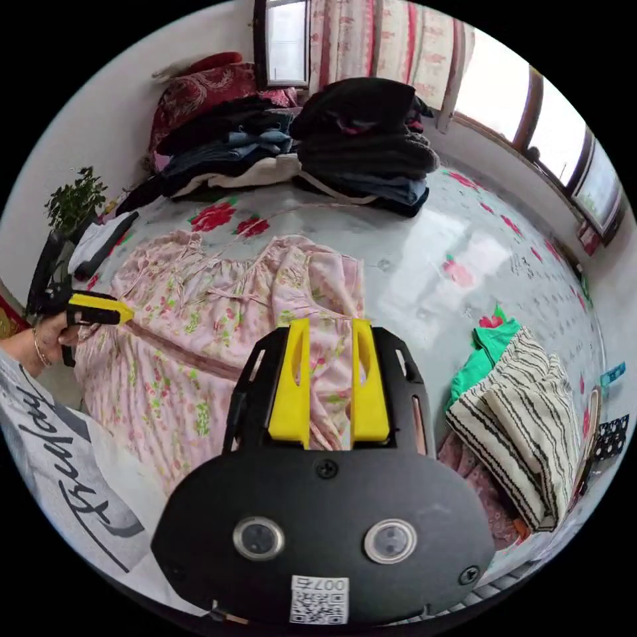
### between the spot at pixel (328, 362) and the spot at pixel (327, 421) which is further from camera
The spot at pixel (328, 362)

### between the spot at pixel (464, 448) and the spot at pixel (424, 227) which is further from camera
The spot at pixel (424, 227)

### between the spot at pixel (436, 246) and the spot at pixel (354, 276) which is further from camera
The spot at pixel (436, 246)

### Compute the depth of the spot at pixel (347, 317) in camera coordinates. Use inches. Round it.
~11 inches

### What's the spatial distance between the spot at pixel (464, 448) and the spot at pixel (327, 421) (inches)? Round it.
~8 inches

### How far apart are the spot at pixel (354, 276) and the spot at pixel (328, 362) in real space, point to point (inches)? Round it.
~6 inches

